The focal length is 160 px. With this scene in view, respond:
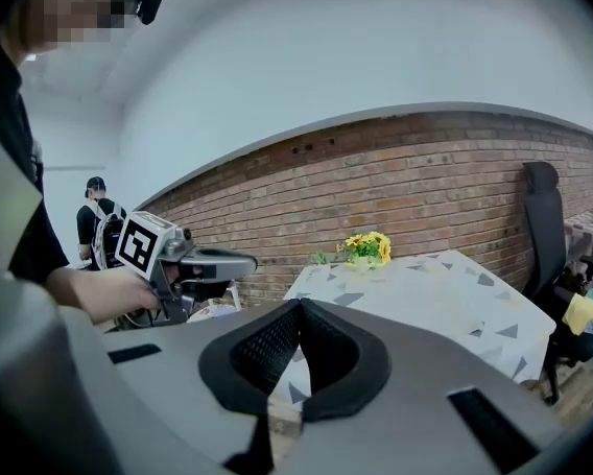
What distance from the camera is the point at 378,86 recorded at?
1.393 feet

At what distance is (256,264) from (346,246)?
1.740 feet

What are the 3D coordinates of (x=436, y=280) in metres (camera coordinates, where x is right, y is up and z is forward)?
(0.500, -0.163, 0.445)

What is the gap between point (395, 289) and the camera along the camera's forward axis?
1.585 feet

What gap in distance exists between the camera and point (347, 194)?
0.715m

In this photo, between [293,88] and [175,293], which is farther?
[293,88]

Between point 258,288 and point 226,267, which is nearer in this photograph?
point 226,267

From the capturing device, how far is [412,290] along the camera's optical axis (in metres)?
0.444

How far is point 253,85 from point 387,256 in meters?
1.031

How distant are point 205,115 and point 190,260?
3.241 feet

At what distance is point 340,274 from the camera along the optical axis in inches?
27.57

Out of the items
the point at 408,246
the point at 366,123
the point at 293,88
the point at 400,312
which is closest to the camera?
the point at 400,312

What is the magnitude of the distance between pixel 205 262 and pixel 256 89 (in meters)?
0.852

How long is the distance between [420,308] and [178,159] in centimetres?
144.9

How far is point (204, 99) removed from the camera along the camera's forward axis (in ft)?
2.211

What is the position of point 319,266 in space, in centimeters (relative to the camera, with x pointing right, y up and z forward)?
(11.1, -14.0, 74.0)

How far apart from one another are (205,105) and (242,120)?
343 millimetres

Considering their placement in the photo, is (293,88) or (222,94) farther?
(222,94)

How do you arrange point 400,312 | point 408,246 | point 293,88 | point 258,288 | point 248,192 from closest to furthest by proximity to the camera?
point 400,312 → point 293,88 → point 408,246 → point 248,192 → point 258,288

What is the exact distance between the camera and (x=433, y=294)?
15.24 inches

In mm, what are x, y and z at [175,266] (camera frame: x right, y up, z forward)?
(-154, -39, 174)

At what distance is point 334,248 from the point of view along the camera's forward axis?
80.1 cm

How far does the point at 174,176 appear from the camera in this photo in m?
0.902
